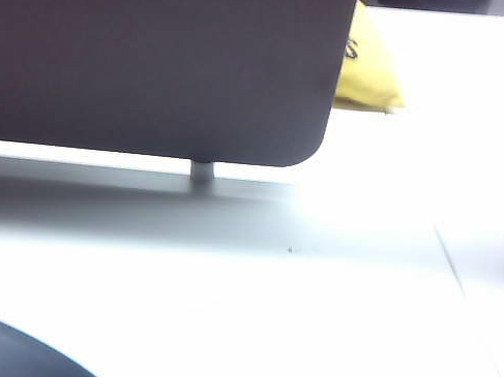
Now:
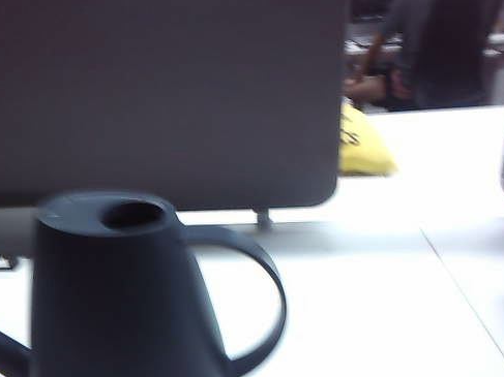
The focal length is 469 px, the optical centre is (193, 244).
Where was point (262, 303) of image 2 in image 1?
[167, 357]
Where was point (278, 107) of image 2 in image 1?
out of view
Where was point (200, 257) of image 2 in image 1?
[89, 236]
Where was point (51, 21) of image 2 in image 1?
out of view
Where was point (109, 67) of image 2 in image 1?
out of view
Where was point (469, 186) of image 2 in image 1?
[498, 144]
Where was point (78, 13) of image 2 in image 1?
out of view
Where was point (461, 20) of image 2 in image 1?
out of view
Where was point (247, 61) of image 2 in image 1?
out of view
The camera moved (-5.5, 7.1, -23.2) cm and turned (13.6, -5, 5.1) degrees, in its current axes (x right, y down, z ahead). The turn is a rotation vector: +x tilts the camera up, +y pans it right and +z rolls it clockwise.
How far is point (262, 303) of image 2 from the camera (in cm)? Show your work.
In image 1: (167, 357)
Lens distortion: small
With the camera's turn undone = (167, 357) rotated by (-13.6, 5, -5.1) degrees = (224, 485)
Shift in y = 485 − 303 = 182 px
Pixels from centre = 485 − 244 = 241 px
Depth = (focal length × move down − pixels from centre × move ahead) / shift = (469 × 7.1 − 241 × (-23.2)) / 182 = (3329.9 − (-5591.2)) / 182 = 8921.1 / 182 = 49.0 cm
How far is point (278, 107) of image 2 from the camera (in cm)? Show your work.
In image 1: out of view, so can't triangulate
Depth by eye ≈ 59.5 cm
